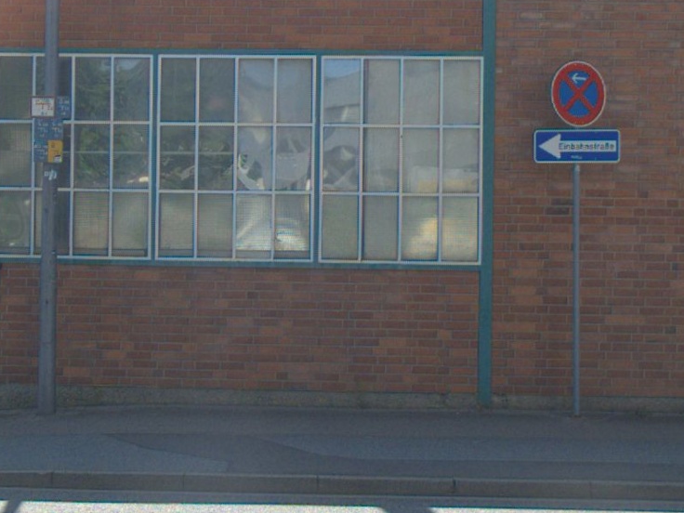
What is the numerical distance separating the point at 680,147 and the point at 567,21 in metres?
1.62

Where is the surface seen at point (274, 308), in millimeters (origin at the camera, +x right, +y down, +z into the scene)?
(-667, 487, 14867)

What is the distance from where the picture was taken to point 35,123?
14812 millimetres

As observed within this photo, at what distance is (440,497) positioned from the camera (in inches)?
435

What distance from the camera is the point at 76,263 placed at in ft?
48.5

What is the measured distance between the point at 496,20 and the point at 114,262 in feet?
14.5

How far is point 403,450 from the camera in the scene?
12467 mm

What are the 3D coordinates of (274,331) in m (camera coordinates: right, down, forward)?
(-0.67, 0.70, 14.89)

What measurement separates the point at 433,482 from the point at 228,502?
161cm

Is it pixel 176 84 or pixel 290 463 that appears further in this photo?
pixel 176 84

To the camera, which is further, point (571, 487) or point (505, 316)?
point (505, 316)

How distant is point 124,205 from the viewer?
14.8m

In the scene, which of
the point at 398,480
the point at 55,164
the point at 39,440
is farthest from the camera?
the point at 55,164

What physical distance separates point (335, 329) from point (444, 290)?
114 cm

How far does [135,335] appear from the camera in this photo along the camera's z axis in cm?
1483

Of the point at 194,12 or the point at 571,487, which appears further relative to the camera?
the point at 194,12

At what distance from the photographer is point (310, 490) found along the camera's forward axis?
11.2 metres

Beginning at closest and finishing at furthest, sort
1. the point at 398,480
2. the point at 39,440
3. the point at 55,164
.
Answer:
the point at 398,480, the point at 39,440, the point at 55,164

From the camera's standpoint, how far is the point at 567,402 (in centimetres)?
1493

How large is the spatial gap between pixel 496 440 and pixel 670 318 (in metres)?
2.87

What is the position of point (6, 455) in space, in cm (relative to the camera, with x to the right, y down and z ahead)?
(-274, 155, 1208)

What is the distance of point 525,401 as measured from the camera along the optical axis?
49.1 feet

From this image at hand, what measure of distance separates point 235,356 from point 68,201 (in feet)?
7.32
